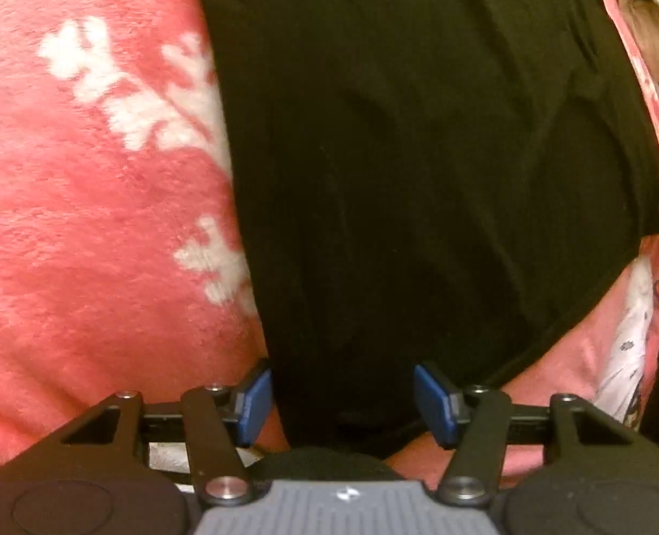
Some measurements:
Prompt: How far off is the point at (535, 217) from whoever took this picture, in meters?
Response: Roughly 0.207 meters.

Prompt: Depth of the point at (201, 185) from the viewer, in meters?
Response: It's 0.120 meters away.

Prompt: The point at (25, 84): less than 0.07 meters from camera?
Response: no

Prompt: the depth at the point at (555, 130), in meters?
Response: Somewhere near 0.223 meters.

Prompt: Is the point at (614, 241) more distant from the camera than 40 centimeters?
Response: no

